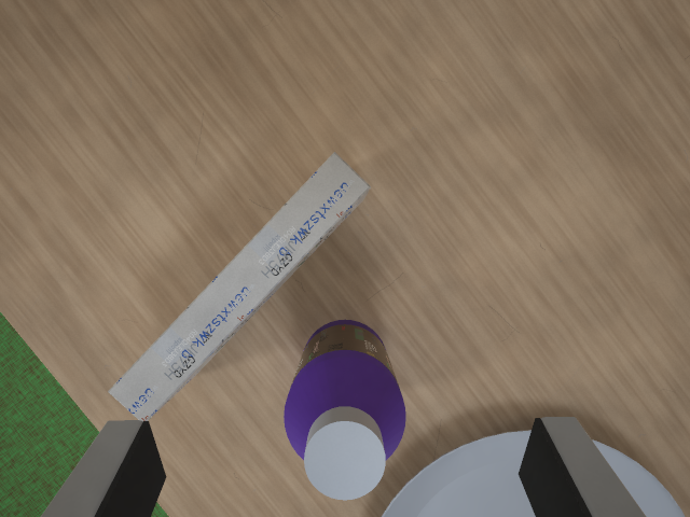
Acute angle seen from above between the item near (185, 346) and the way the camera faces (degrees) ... 43
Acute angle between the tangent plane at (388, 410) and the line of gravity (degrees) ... 32
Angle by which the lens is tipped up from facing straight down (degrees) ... 3
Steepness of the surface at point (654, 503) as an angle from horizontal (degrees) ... 25
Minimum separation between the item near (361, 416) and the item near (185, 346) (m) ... 0.04
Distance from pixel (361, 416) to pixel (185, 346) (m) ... 0.09
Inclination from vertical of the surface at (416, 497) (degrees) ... 71
